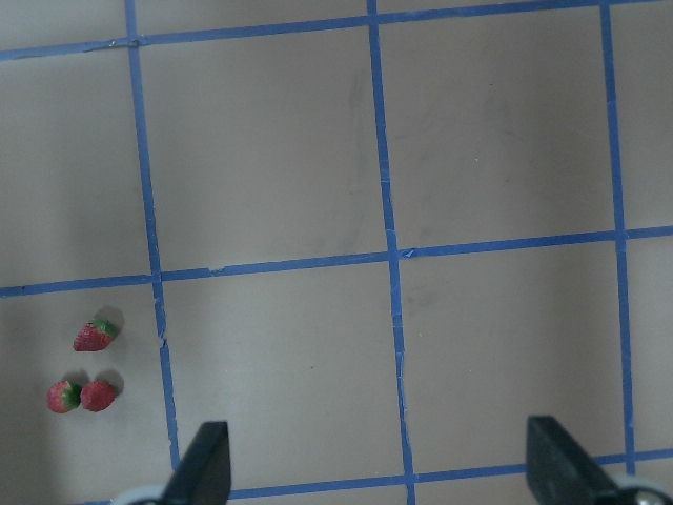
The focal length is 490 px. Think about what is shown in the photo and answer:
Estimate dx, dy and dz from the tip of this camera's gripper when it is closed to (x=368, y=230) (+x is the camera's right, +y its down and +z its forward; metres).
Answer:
(0.019, -0.082, 0.342)

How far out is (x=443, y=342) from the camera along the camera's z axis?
1.672ft

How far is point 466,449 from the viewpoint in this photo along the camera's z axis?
516 millimetres

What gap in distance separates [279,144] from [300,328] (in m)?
0.19

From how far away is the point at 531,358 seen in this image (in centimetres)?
51.2

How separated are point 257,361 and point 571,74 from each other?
0.44 m

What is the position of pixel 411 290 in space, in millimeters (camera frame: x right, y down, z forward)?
(76, 38, 506)

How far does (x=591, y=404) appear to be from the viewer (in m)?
0.52

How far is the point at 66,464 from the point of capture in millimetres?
510

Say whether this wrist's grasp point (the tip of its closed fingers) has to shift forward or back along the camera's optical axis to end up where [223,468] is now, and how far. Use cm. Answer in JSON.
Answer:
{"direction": "back", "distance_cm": 2.2}

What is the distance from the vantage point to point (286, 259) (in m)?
0.50

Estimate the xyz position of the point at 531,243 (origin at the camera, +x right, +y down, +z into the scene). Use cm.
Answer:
(20.0, -1.1, 50.5)

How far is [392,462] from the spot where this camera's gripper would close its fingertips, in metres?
0.39

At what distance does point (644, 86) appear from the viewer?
19.56 inches

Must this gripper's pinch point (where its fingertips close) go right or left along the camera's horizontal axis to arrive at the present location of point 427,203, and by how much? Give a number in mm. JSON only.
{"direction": "right", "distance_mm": 80}

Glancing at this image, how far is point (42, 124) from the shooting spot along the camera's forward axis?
1.610ft

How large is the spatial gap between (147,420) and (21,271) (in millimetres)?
200

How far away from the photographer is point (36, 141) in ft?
1.61

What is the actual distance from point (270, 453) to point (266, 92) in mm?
374

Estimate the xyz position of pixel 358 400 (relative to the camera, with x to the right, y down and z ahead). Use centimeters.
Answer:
(2.1, 15.3, 51.2)

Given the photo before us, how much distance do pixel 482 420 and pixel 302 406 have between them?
0.623 feet

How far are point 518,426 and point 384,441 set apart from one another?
5.64 inches
